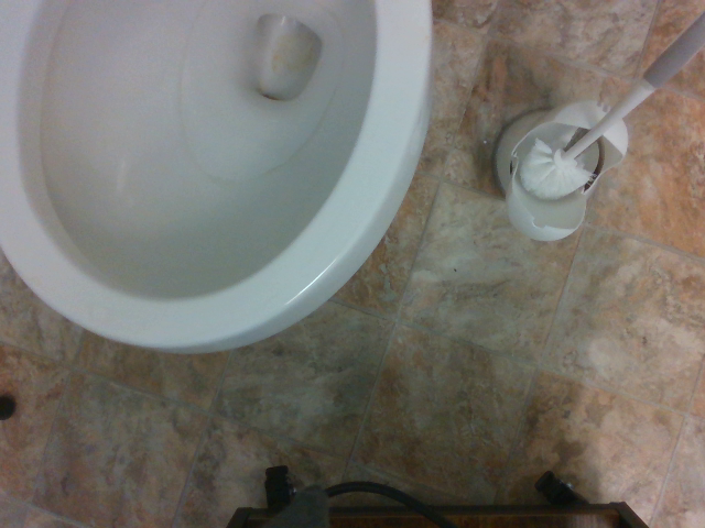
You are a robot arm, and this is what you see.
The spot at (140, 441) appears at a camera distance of 90.6cm.
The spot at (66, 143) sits 59.9cm from the camera.
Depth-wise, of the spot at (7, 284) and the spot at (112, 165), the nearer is the spot at (112, 165).
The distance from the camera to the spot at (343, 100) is 65.2cm.
